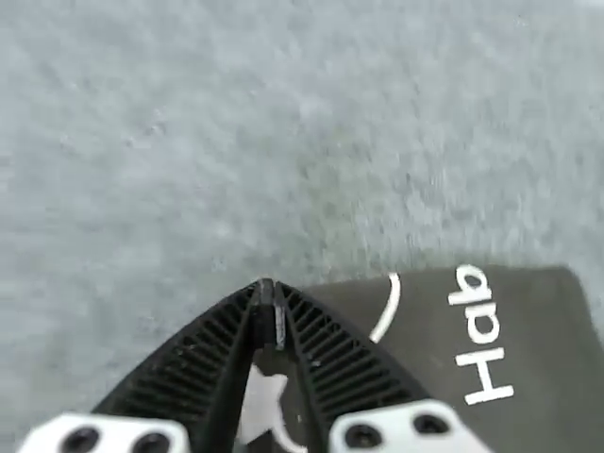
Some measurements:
From the viewpoint of this photo, the surface at (594, 203) is 22.8 cm away.
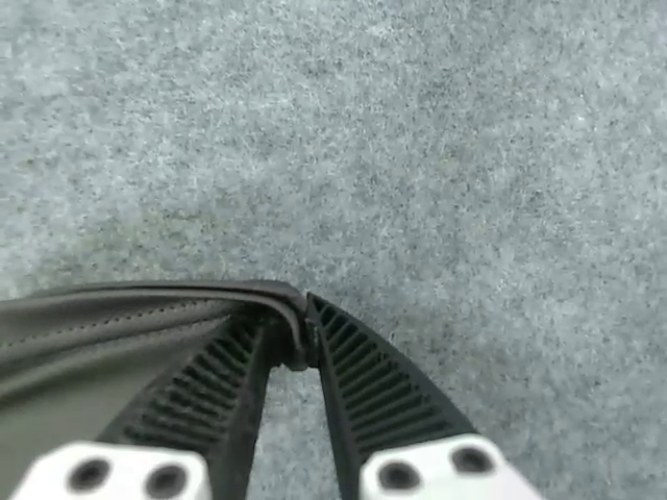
From the viewpoint of this photo, the surface at (67, 73) is 14.8 cm away.
